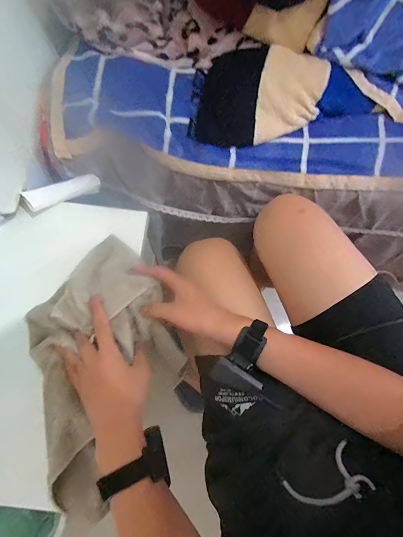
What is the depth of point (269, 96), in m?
0.482
